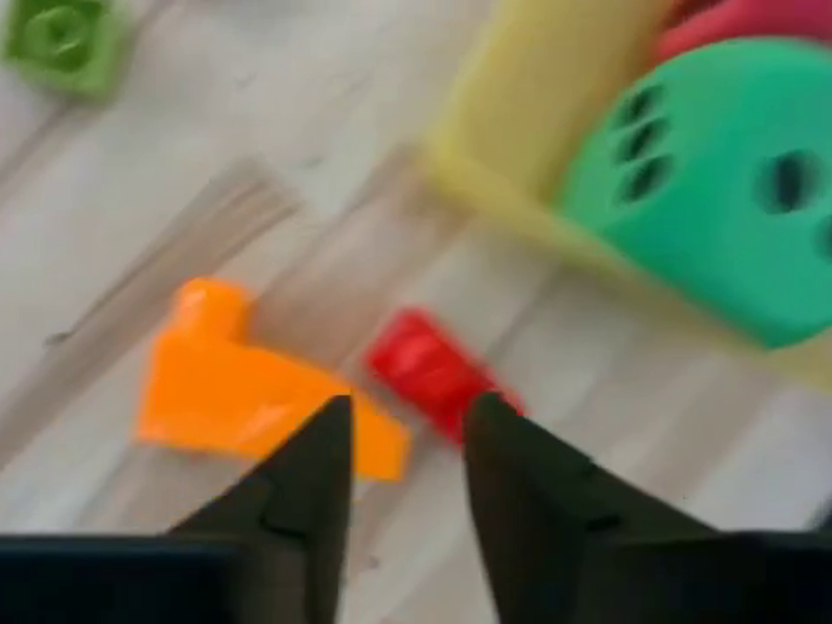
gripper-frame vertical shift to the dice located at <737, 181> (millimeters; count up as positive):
37
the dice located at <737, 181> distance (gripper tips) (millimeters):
127
